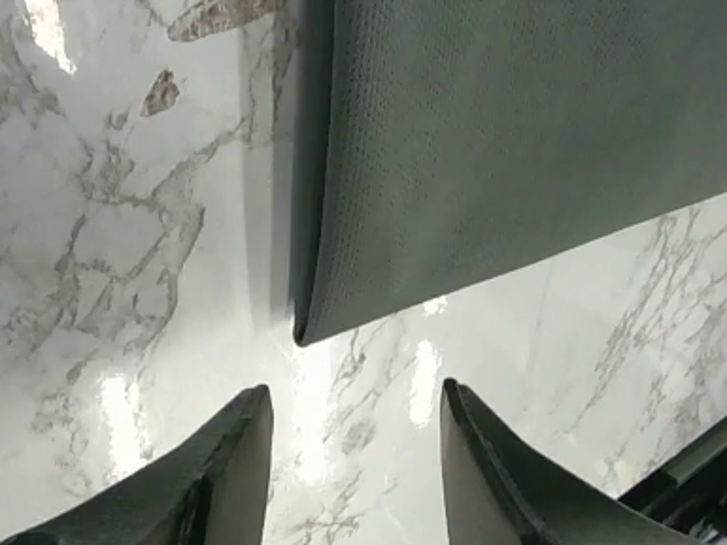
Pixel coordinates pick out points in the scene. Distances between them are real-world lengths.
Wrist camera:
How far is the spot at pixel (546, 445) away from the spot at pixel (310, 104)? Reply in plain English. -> Close to 21.6 cm.
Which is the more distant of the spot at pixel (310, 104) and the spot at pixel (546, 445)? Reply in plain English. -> The spot at pixel (546, 445) sits farther back.
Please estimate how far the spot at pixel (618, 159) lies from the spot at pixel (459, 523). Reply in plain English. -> Just about 14.1 cm.
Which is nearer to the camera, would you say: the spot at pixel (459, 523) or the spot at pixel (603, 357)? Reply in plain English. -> The spot at pixel (459, 523) is closer to the camera.
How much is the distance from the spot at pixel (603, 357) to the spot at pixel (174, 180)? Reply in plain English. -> About 22.2 cm, straight-line.
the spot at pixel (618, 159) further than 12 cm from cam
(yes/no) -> yes
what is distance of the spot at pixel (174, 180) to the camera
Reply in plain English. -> 14.4 cm or so.
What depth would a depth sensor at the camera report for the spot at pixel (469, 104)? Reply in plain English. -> Maybe 17.1 cm.
